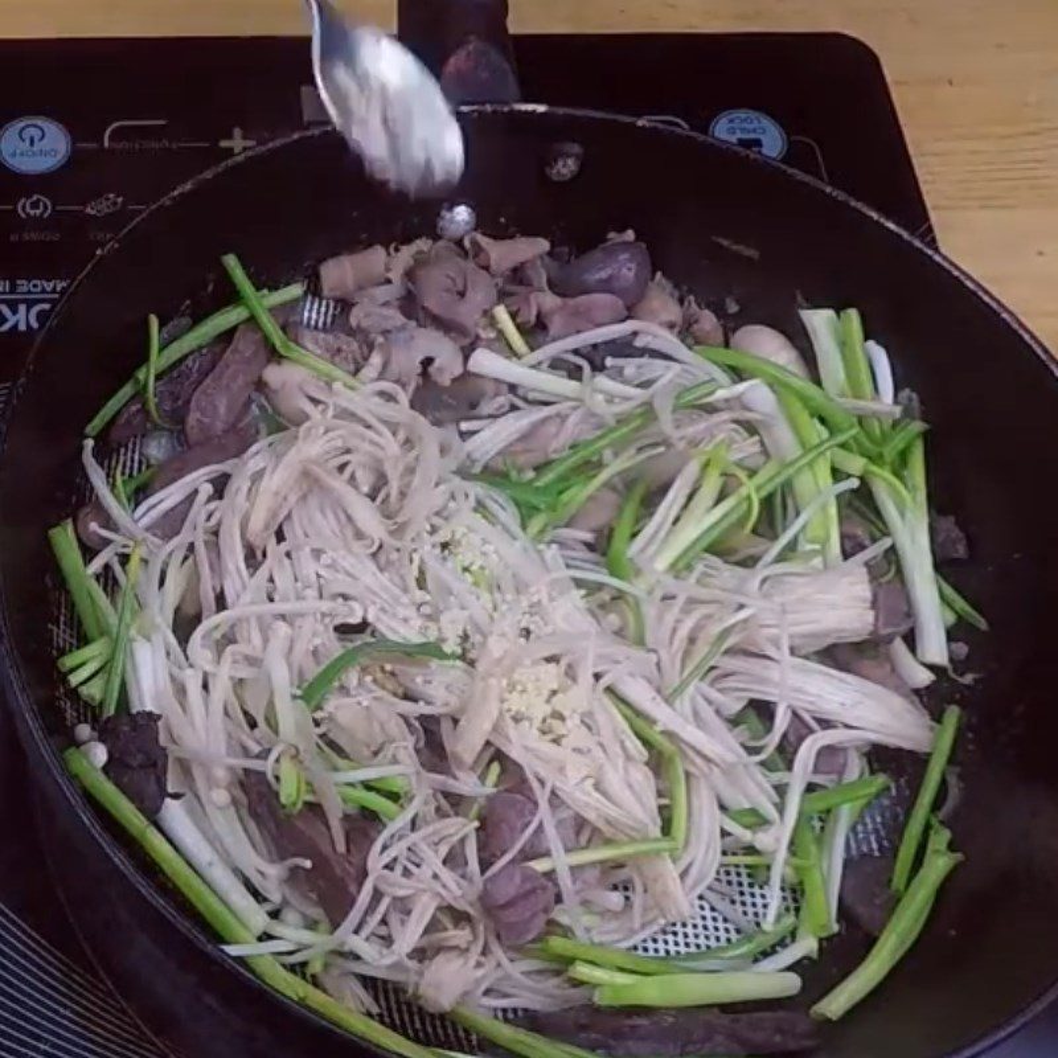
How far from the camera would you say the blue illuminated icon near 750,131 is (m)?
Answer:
approximately 0.76 meters
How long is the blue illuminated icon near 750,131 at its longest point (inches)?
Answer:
approximately 1 inch
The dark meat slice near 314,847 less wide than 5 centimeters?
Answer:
yes
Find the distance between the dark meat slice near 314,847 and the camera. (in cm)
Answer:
approximately 60 centimeters
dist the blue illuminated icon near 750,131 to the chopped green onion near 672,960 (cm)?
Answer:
approximately 28 centimeters
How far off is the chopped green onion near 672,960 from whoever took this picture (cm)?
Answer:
approximately 62 centimeters
